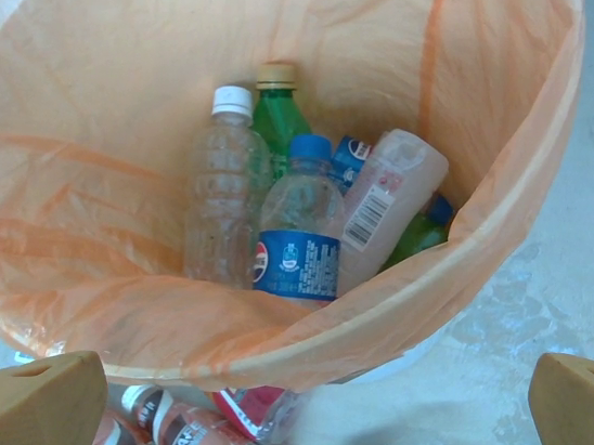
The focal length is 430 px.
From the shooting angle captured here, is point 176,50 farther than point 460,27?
Yes

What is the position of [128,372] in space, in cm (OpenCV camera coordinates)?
(-4.7, 4.2, 12.1)

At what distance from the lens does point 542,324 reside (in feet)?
1.175

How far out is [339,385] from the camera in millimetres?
385

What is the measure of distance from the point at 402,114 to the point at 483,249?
25.8cm

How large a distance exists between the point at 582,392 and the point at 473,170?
23.8 cm

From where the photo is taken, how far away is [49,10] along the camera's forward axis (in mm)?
235

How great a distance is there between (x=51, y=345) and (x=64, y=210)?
0.130 metres

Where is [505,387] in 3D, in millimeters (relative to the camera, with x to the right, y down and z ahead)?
(174, 137, 347)

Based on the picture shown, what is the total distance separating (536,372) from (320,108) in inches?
12.49

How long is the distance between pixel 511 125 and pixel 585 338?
23.8 cm

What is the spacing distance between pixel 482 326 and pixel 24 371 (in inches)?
14.42

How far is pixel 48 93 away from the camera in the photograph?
0.243 m

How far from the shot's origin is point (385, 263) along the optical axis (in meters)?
0.329

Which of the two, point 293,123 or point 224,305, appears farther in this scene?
point 293,123

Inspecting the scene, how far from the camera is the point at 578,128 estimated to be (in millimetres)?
420

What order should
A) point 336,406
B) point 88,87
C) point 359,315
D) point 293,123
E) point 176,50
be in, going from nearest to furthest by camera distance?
point 359,315, point 88,87, point 176,50, point 293,123, point 336,406

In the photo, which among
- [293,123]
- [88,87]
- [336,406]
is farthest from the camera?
[336,406]

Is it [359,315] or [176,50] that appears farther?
[176,50]

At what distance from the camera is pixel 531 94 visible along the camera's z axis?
176mm

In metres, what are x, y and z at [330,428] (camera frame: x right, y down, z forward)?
(0.029, 0.181, 0.373)

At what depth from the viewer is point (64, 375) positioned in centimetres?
8.3

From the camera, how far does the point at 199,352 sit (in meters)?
0.118
